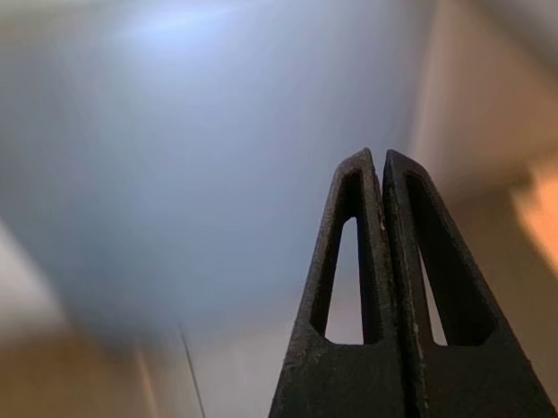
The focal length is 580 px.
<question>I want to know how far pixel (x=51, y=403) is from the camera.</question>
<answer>It's roughly 117.6cm from the lens.</answer>
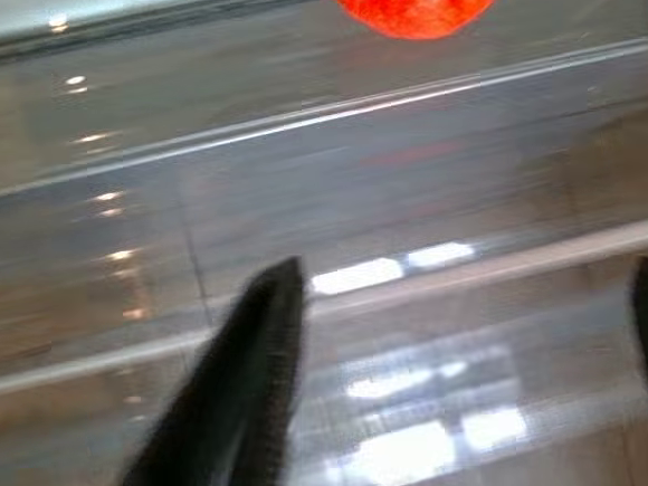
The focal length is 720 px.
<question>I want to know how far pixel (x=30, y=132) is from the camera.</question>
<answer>It's roughly 37.3cm from the lens.</answer>
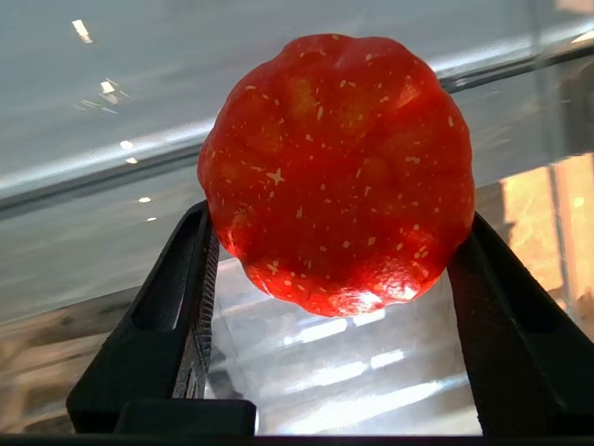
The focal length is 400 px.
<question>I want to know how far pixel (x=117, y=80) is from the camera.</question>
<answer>It's roughly 16.6cm from the lens.</answer>
